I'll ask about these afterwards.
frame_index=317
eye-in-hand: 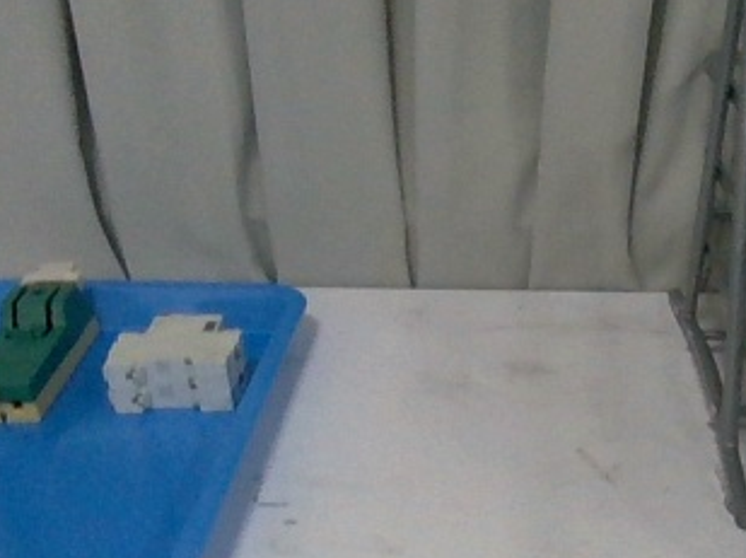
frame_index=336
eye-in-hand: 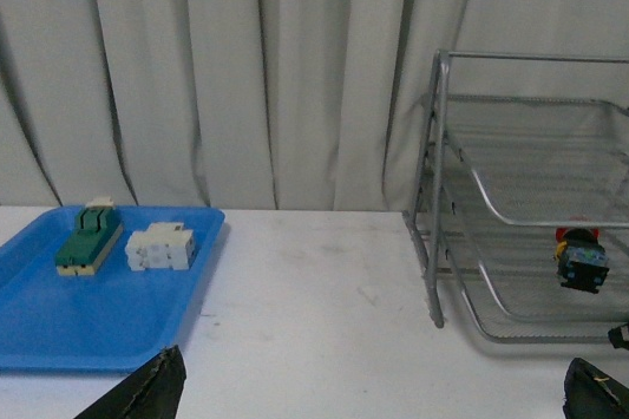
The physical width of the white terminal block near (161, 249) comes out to 0.085 metres.
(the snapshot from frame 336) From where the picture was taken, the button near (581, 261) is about 0.438 metres away.
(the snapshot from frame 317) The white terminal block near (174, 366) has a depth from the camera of 0.600 metres.
